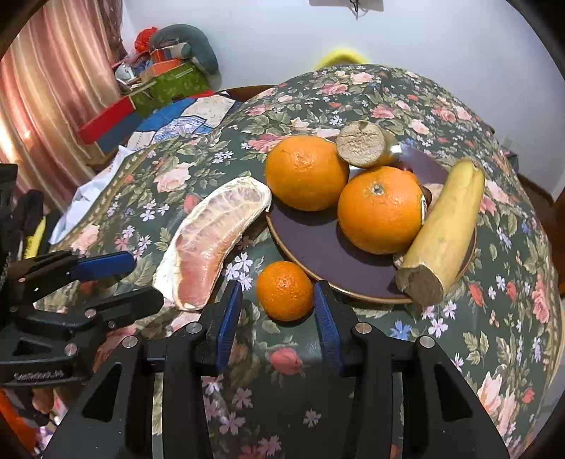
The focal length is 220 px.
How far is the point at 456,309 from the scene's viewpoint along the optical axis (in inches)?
4.31

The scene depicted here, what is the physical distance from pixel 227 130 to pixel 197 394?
27.9cm

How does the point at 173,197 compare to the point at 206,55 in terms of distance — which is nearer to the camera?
the point at 173,197

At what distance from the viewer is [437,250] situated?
3.48 inches

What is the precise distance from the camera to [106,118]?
2.096 ft

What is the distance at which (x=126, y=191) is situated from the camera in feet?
0.91

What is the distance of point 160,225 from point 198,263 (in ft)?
0.25

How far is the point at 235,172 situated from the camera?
218 millimetres

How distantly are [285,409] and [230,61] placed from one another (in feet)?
5.64

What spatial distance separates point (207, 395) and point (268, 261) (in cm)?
10.3

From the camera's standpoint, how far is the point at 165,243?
175 mm

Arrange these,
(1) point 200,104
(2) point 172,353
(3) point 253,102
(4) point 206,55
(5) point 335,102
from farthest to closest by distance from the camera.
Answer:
(4) point 206,55, (1) point 200,104, (3) point 253,102, (5) point 335,102, (2) point 172,353

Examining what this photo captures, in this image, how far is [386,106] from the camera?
310 millimetres

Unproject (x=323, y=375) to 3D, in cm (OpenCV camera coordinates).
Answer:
(2.8, 8.2, 10.6)

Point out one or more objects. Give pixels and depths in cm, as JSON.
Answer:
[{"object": "plate", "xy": [311, 247], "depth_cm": 15.7}, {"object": "bench", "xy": [282, 405], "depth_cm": 9.5}]

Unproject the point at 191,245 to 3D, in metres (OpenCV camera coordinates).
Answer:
(-0.061, 0.008, 0.150)

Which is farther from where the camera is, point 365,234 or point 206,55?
point 206,55

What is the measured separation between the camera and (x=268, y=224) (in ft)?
0.53
